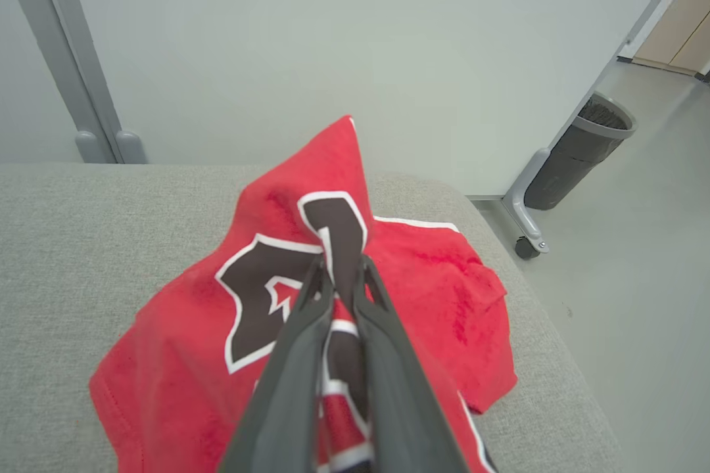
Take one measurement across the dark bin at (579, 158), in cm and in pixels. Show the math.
True span ≈ 35.9 cm
Edges: (541, 209), (619, 105)
Span in the image = sqrt((619 - 541)^2 + (209 - 105)^2) = 130 px
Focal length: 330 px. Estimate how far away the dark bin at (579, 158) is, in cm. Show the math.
Distance from the camera = focal length * true span / span in the image = 330 * 35.9 / 130 = 91.1 cm
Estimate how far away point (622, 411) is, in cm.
61.7
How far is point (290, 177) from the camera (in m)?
0.110
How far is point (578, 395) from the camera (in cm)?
26.3
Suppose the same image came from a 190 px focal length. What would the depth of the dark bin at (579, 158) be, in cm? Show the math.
Distance from the camera = focal length * true span / span in the image = 190 * 35.9 / 130 = 52.5 cm
